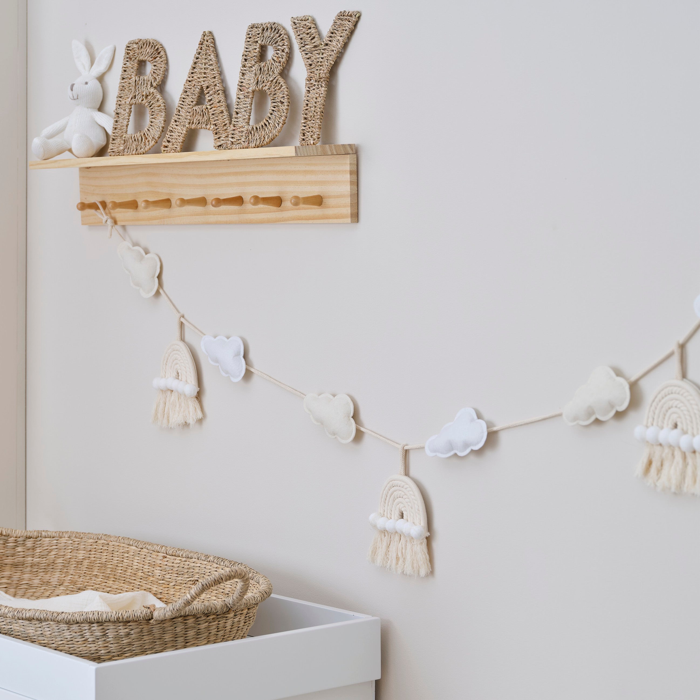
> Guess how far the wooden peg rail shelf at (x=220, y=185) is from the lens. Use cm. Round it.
roughly 253 centimetres
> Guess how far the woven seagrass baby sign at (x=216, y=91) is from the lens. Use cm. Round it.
roughly 251 centimetres
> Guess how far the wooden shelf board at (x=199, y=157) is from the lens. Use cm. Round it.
roughly 239 centimetres
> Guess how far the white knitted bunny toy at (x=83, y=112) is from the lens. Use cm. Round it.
roughly 276 centimetres
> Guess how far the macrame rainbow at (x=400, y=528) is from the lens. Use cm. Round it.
roughly 226 centimetres
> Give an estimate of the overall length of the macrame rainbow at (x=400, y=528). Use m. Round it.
roughly 0.15 metres
